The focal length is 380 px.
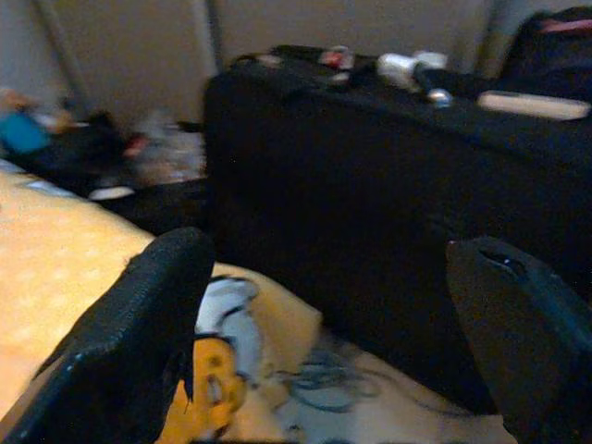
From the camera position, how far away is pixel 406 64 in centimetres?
53.7

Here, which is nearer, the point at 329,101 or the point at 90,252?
the point at 90,252

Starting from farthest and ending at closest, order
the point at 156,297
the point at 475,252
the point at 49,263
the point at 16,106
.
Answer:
the point at 16,106 → the point at 49,263 → the point at 475,252 → the point at 156,297

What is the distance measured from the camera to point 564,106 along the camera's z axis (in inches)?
19.75

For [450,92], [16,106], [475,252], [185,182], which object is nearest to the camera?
[475,252]

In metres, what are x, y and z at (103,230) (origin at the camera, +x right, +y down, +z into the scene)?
(-0.177, 0.005, 0.335)

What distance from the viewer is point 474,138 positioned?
468mm

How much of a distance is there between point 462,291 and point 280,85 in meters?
0.526

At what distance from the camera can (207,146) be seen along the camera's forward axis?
29.08 inches

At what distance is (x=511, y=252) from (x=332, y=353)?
840 mm

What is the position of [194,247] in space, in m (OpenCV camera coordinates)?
(-0.024, 0.005, 0.087)

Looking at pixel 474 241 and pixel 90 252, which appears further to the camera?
pixel 90 252

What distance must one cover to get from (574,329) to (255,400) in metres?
0.307

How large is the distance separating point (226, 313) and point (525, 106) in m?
0.492

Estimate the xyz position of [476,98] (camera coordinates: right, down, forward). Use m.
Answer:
(0.264, -0.190, 0.556)

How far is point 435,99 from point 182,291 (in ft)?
1.784

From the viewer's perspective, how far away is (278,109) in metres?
0.581

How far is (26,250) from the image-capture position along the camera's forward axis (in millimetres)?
299

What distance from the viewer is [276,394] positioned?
368 mm

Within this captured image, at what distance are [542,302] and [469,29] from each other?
2.383 feet

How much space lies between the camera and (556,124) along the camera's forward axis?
1.578ft

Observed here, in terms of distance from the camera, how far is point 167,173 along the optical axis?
2.959 ft

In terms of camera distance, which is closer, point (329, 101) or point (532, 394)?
point (532, 394)
